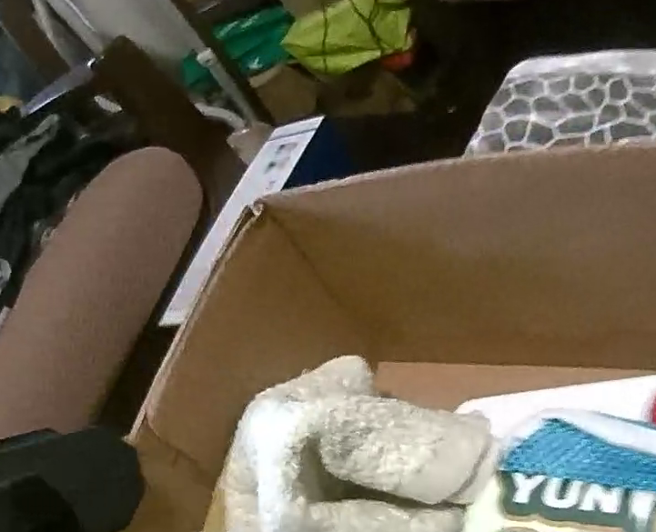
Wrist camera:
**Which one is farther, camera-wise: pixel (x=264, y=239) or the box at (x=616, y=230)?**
My answer is pixel (x=264, y=239).

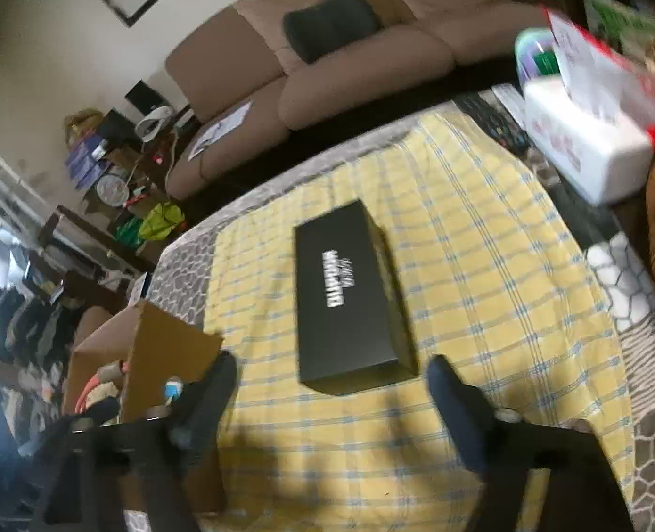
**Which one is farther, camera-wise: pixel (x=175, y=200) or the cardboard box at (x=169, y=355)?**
My answer is pixel (x=175, y=200).

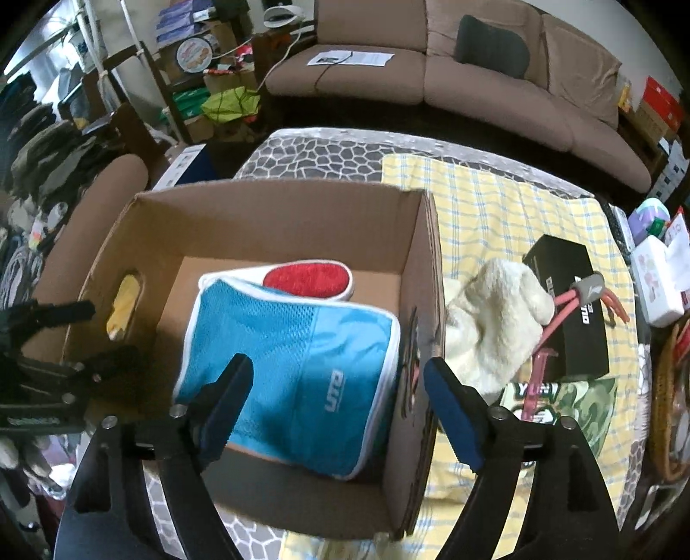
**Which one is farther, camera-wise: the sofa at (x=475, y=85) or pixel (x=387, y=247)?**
My answer is the sofa at (x=475, y=85).

